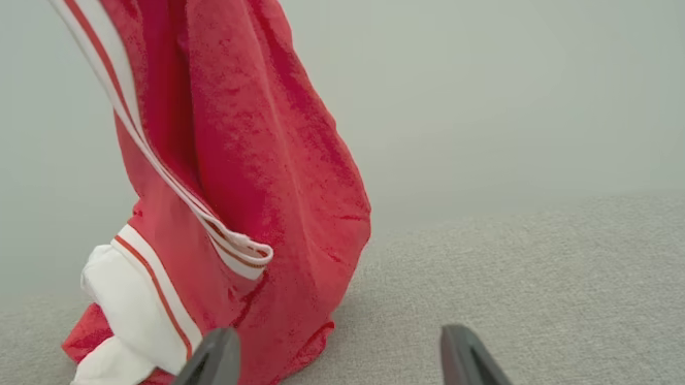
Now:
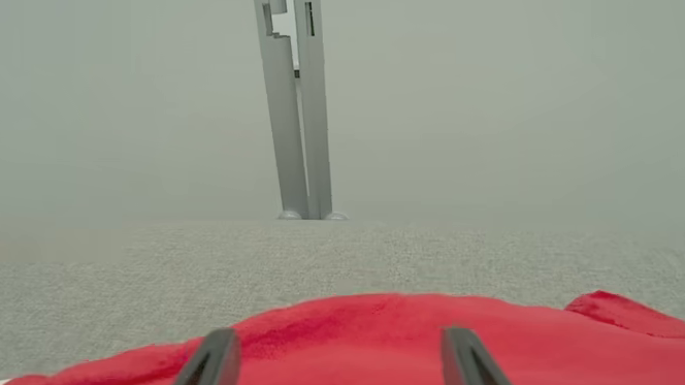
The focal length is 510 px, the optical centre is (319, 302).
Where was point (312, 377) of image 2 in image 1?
hidden
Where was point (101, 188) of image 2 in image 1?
[26, 264]
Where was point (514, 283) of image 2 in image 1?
[396, 275]
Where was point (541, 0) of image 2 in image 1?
[392, 37]
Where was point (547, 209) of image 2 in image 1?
[439, 211]
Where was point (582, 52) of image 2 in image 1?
[436, 74]
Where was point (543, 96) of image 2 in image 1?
[413, 116]
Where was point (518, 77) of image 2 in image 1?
[388, 104]
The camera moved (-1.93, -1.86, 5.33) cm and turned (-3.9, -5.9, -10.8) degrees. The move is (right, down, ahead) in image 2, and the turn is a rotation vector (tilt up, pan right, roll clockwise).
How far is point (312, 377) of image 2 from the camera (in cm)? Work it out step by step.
Same point in image 1: hidden, so can't triangulate
Estimated depth ≈ 17.3 cm
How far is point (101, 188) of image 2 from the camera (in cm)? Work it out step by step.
Same point in image 1: (26, 264)
Lens distortion: small
Corrected for the turn = (26, 264) rotated by (3.9, 5.9, 10.8) degrees = (104, 184)
Shift in y = 184 - 188 = -4 px, too small to triangulate
Estimated depth ≈ 78.1 cm
